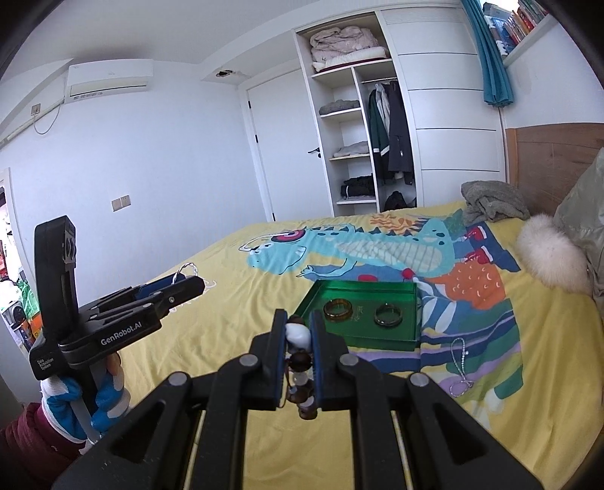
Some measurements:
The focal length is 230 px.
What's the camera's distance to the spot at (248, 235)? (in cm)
145.1cm
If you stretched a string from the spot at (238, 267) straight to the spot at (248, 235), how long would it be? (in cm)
48.8cm
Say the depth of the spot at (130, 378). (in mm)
432mm
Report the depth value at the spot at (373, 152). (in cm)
160.7cm
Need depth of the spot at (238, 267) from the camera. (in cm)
99.9cm
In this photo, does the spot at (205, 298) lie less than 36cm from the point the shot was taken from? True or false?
false
